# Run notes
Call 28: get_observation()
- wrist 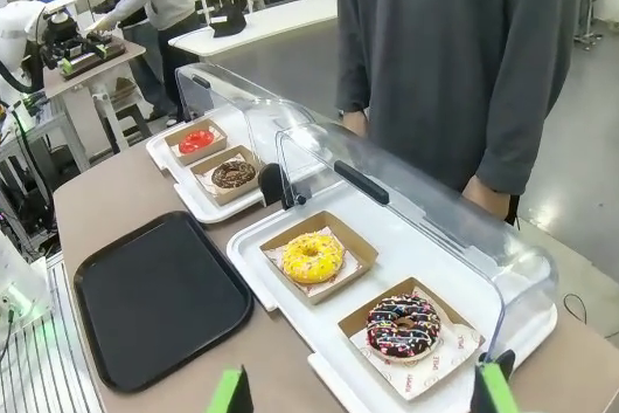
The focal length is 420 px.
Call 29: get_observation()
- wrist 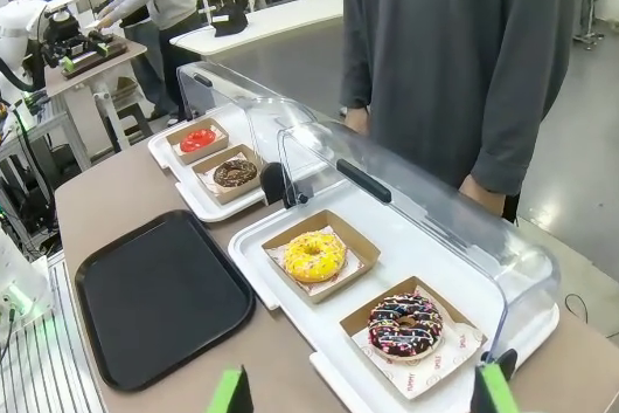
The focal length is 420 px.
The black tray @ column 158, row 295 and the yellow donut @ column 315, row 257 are 271 mm apart.
